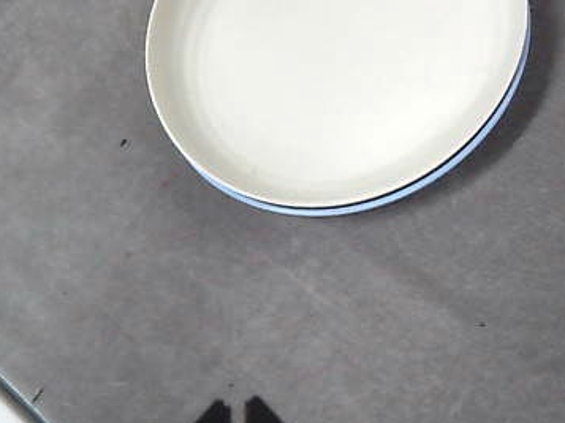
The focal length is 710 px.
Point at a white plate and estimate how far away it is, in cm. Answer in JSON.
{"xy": [339, 22], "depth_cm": 40.8}
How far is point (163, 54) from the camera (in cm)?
42.8
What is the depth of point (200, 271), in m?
0.394
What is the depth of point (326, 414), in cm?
34.7
